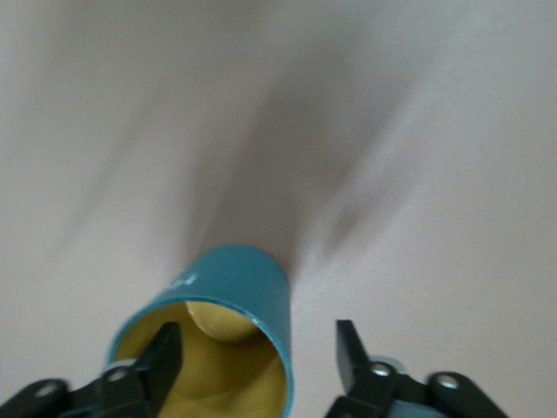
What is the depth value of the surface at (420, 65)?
8.0 inches
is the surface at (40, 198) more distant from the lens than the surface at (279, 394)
yes
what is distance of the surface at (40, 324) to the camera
9.4 inches
